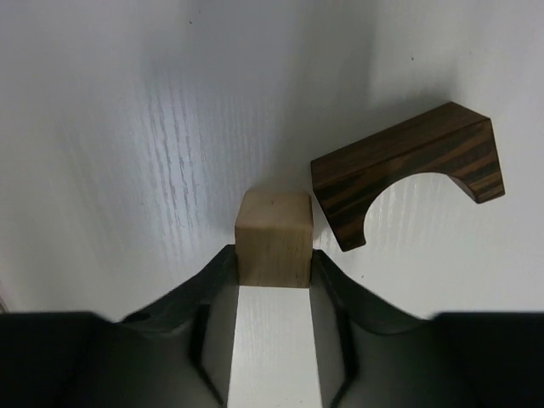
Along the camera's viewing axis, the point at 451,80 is 123 millimeters out.
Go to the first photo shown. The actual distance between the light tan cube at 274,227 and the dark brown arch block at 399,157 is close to 50 millimeters.
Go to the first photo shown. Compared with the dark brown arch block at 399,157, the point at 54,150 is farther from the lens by 32 millimeters.
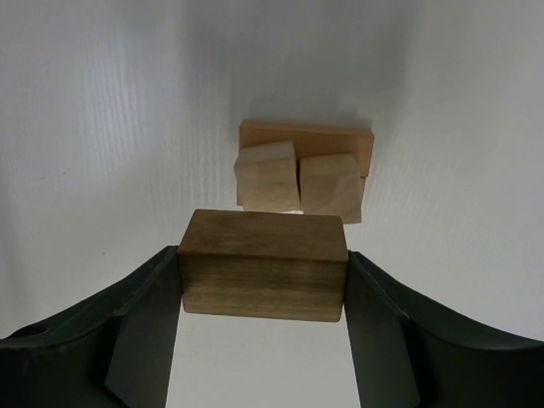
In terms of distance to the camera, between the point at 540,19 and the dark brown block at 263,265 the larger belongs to the point at 540,19.
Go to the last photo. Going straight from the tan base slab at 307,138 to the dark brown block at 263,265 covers 103 millimeters.
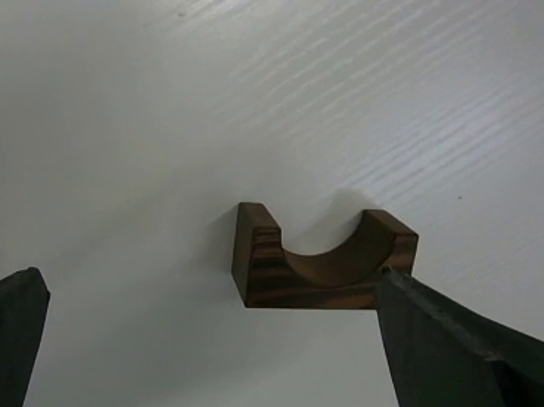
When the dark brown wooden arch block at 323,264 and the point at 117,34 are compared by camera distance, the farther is the dark brown wooden arch block at 323,264.
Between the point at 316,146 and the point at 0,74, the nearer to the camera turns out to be the point at 0,74.
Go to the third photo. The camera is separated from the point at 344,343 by 243 millimeters.
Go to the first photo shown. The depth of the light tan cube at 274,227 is 124 millimeters.
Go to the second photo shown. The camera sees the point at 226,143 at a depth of 235 millimeters.
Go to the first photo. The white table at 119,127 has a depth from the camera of 137 millimeters.
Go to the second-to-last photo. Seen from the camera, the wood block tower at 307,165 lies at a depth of 210 millimeters.
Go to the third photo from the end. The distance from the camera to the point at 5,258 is 172 millimeters.
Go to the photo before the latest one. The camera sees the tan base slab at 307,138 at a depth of 217 millimeters.
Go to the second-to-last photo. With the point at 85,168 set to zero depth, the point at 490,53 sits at -44 millimeters.
